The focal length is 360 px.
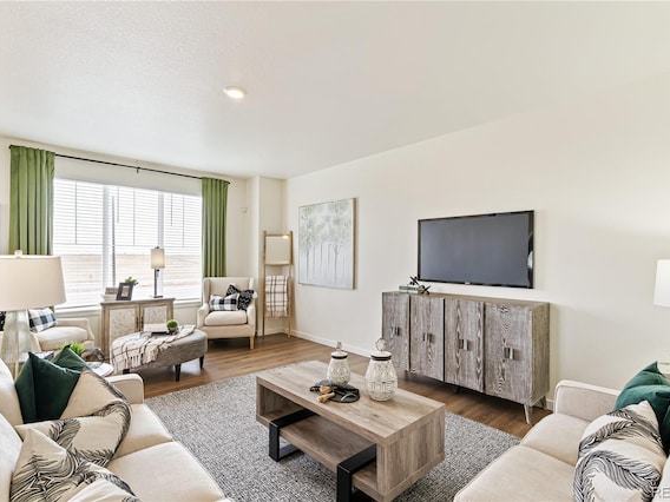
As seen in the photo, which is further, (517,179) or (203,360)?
(203,360)

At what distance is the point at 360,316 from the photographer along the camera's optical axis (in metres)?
4.79

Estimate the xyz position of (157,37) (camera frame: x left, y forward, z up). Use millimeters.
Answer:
(1035, 2134, 1254)

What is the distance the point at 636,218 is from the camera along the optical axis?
102 inches

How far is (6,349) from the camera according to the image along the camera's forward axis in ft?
6.10

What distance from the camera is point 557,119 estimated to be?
2.97m

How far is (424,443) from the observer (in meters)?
1.84

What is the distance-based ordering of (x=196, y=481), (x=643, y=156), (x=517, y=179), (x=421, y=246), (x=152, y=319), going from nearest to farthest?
(x=196, y=481) < (x=643, y=156) < (x=517, y=179) < (x=421, y=246) < (x=152, y=319)

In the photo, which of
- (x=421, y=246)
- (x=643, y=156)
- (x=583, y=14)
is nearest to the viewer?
(x=583, y=14)

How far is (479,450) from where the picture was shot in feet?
7.69

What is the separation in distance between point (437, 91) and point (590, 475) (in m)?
2.59

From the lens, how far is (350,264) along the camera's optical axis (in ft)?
16.0

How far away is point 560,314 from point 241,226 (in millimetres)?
4832

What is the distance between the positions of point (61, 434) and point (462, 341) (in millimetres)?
2821

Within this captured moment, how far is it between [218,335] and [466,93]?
407cm

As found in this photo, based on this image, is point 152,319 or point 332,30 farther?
point 152,319

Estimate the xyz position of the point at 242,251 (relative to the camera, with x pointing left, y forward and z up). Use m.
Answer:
(1.57, 6.16, -0.01)

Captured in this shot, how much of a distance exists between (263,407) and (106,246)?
373 cm

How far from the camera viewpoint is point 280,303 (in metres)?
5.74

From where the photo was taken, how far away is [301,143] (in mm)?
4103

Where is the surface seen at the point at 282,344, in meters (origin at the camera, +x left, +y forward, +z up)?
(0.76, 5.28, -1.38)

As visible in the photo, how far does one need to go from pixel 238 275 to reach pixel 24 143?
316 centimetres

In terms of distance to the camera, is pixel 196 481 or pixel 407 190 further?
pixel 407 190
